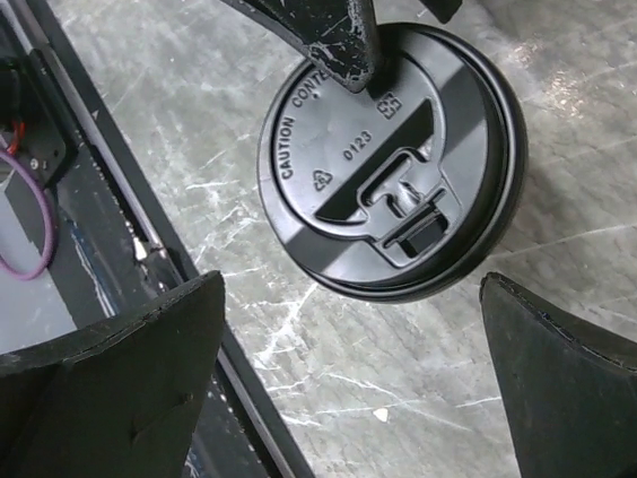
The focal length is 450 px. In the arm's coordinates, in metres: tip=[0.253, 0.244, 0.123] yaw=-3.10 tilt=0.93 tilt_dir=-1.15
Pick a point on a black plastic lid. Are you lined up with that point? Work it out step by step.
Black plastic lid: pixel (390, 183)
Going straight down, the gripper lands at: (353, 282)
Offset right in the picture ≈ 0.017 m
Offset up in the picture ≈ 0.031 m
Picture right, in the arm's axes = (cos(yaw), sin(yaw)) = (cos(-3.10), sin(-3.10)) = (-0.999, -0.042)
Picture up, in the arm's axes = (-sin(yaw), cos(yaw)) = (0.042, -0.999)
Move = offset right × picture right + offset up × picture up = 0.017 × (-0.999, -0.042) + 0.031 × (0.042, -0.999) = (-0.016, -0.032) m
Target = tip + move = (0.253, 0.244) + (-0.016, -0.032) = (0.237, 0.212) m
Distance to move = √((-0.016)² + (-0.032)²) = 0.036 m
Lined up (within 0.02 m)? 0.036 ≥ 0.02, so no
